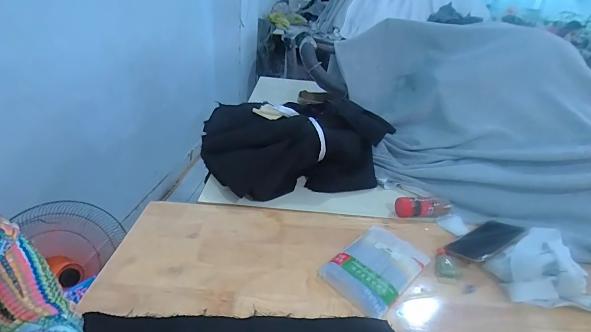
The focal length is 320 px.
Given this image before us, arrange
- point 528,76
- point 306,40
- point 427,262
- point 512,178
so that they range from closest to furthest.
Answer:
1. point 427,262
2. point 512,178
3. point 528,76
4. point 306,40

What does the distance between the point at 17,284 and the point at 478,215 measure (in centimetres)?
77.0

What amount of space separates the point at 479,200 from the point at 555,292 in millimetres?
234

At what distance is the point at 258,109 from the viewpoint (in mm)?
843

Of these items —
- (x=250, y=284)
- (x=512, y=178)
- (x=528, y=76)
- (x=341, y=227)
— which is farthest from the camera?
(x=528, y=76)

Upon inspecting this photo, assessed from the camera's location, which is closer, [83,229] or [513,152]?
[513,152]

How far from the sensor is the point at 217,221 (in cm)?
59.3

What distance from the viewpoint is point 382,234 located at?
585mm

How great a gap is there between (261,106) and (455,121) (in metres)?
0.49

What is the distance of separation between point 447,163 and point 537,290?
321 mm

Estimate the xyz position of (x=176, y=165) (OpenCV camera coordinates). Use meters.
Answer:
(-0.718, -0.005, 1.918)

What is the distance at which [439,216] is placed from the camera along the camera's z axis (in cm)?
66.0

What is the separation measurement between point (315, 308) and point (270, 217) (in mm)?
210

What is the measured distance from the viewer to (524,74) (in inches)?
29.84

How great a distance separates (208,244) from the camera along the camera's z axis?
1.766 ft

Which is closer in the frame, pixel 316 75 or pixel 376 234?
pixel 376 234

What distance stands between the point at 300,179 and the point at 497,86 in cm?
53.0

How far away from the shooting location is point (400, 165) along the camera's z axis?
0.78m

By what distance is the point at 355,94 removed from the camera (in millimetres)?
986

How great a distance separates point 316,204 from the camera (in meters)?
0.69

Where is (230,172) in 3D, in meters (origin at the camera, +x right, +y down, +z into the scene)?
(-0.143, 0.014, 0.695)

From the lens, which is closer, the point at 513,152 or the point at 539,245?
the point at 539,245

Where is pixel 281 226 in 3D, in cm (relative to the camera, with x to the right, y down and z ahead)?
(-2.7, 11.4, 59.4)
